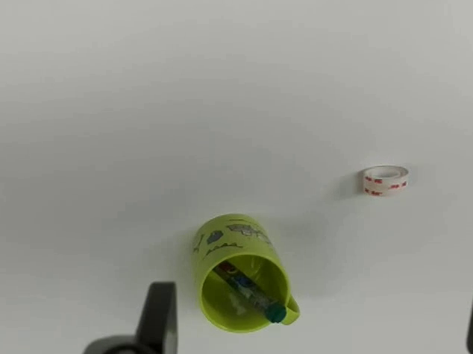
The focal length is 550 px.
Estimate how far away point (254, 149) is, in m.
0.541
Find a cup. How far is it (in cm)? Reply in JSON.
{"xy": [232, 241], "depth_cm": 50.4}
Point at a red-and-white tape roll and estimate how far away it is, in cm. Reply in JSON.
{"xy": [385, 177], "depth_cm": 53.3}
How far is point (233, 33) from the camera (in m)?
0.494
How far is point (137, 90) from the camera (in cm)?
50.5
